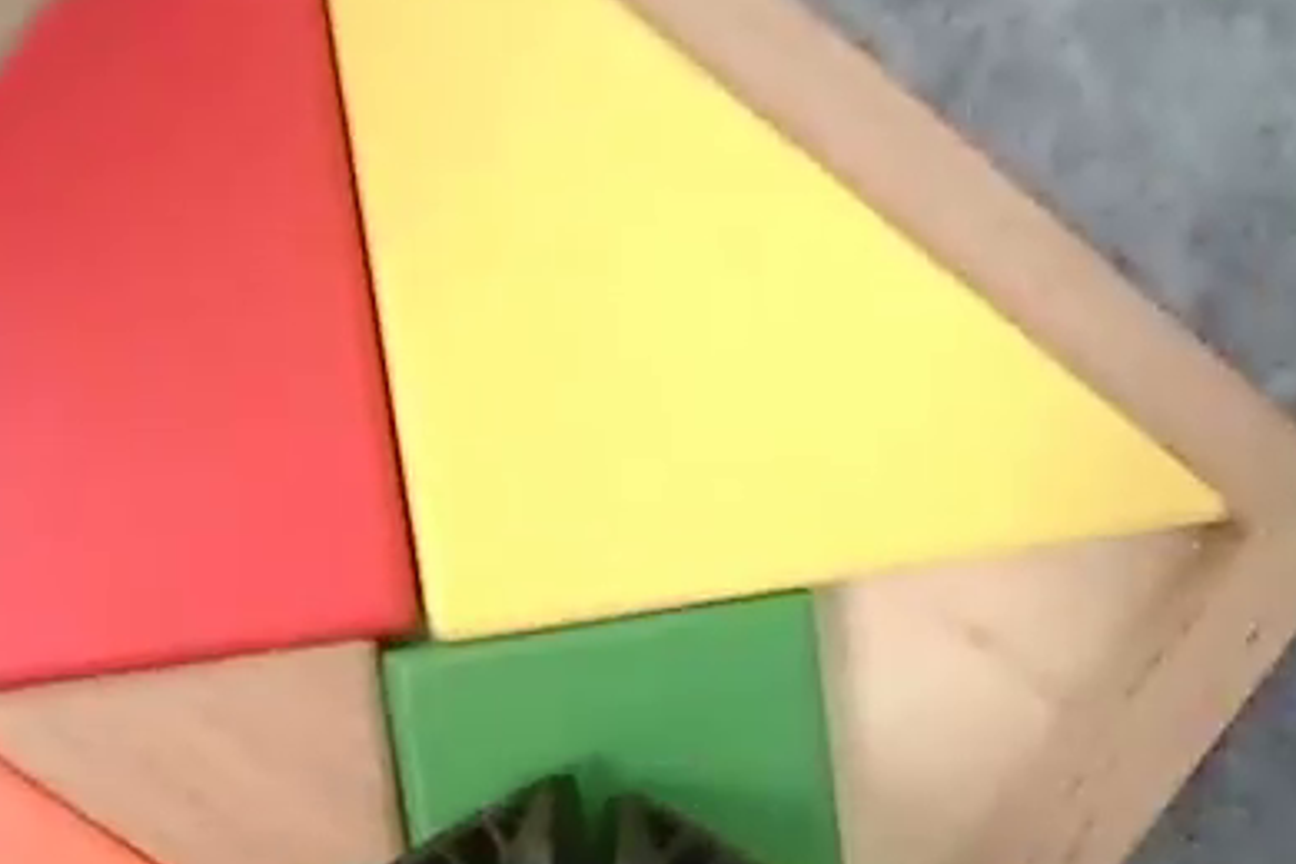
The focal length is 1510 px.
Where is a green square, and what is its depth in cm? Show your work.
Pixel: (613, 706)
Opposite edges: (402, 795), (828, 751)
Apparent size = √((828 - 402)² + (795 - 751)²) = 428 px
Physical size ≈ 3.5 cm
Distance = focal length × physical size / apparent size = 1510 × 3.5 / 428 = 12.3 cm
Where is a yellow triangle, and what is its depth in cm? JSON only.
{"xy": [662, 290], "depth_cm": 12.2}
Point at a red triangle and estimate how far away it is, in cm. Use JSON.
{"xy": [68, 427], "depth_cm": 11.8}
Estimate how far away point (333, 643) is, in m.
0.122
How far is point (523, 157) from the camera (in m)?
0.120
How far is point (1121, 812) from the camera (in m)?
0.131
